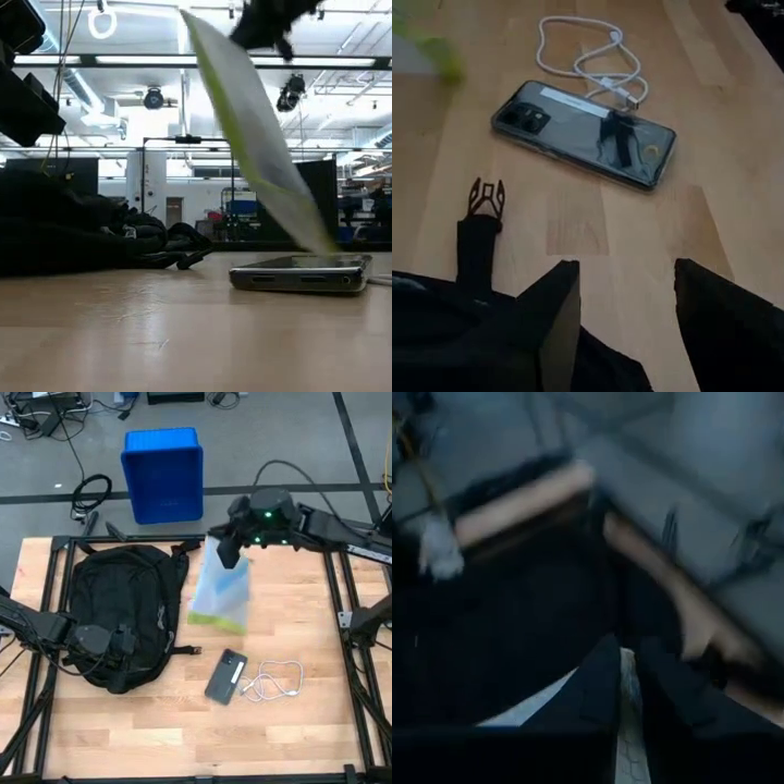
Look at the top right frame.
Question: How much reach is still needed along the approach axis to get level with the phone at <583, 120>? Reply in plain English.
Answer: To be level with the phone at <583, 120>, the gripper must still advance 245 mm.

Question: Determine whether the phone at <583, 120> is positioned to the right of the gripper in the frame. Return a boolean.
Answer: False

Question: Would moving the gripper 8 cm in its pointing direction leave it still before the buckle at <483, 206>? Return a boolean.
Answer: True

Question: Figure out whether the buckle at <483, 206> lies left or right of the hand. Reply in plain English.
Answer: Relative to my fingers, the buckle at <483, 206> is on my left.

